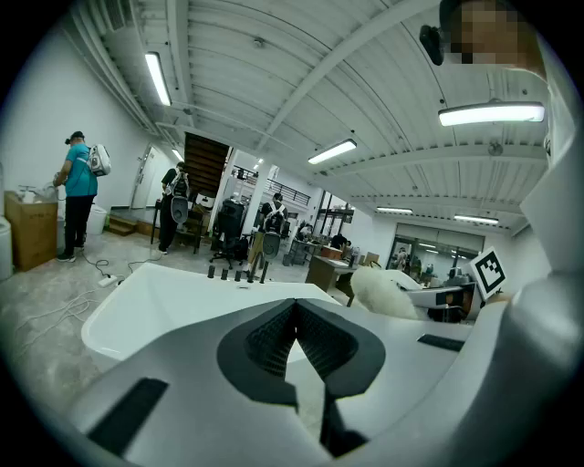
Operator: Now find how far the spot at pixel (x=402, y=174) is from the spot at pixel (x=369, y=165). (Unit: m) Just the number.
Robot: 0.83
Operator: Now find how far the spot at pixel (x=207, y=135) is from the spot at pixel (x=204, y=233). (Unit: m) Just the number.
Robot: 2.29
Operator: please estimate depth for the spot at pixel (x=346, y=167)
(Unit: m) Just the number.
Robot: 2.86
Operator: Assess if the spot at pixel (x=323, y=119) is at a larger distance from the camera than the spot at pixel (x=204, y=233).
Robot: no
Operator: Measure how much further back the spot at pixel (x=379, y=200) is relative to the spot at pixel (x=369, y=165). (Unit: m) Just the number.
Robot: 1.58
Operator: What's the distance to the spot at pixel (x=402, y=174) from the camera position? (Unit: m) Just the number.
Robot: 2.32
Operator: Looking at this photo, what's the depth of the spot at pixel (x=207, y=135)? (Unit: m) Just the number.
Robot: 2.44
